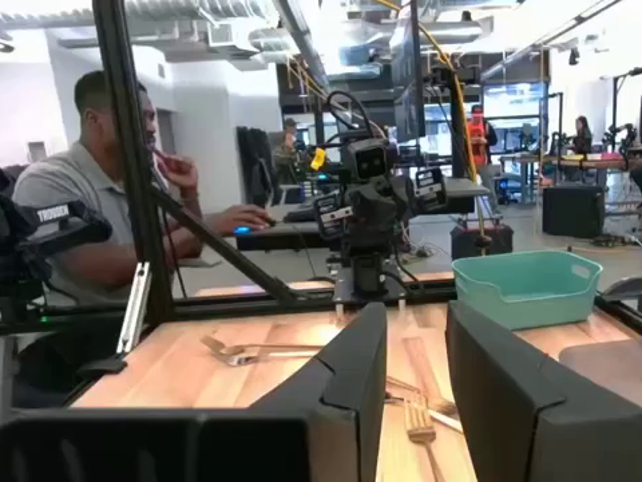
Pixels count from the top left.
<question>by how far is the golden-handled fork at column 419, row 423 above or below the gripper axis in the wrist cam image
A: down: 263 mm
B: up: 263 mm</question>
<answer>A</answer>
<question>how far is the golden-handled fork at column 419, row 423 in front of gripper along the direction its pointing
A: 372 mm
B: 244 mm
C: 106 mm
D: 161 mm</question>
<answer>B</answer>
